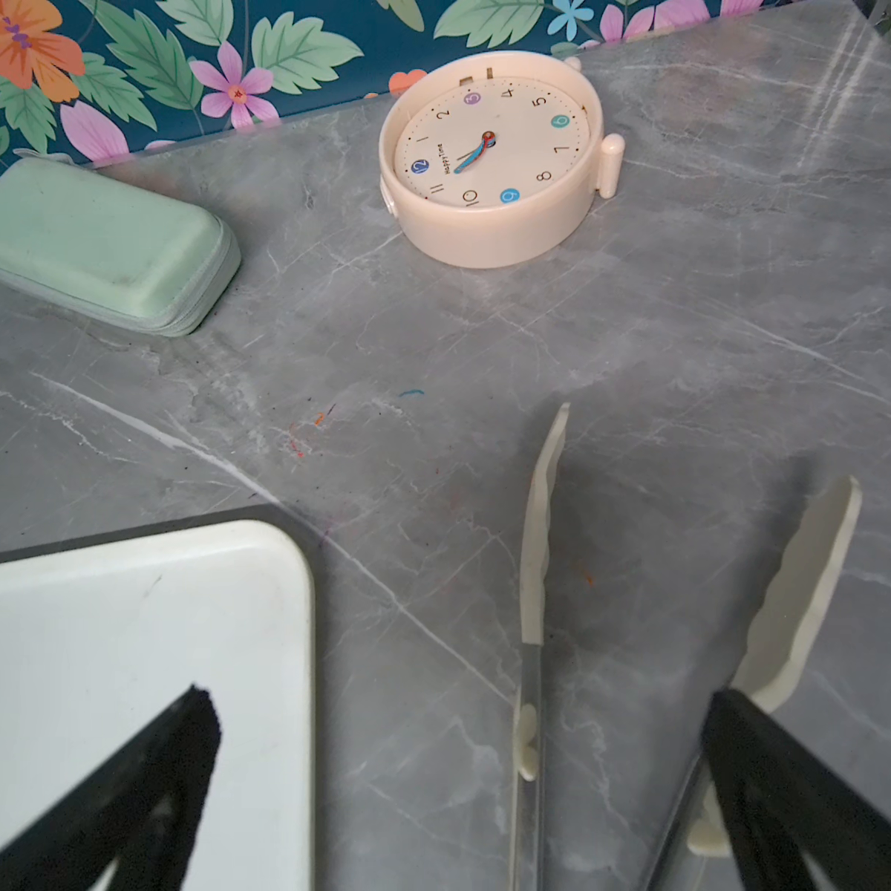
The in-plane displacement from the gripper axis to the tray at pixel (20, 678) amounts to 7.6 inches to the left and 4.1 inches down.
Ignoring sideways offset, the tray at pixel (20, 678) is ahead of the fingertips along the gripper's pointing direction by 3.7 inches.
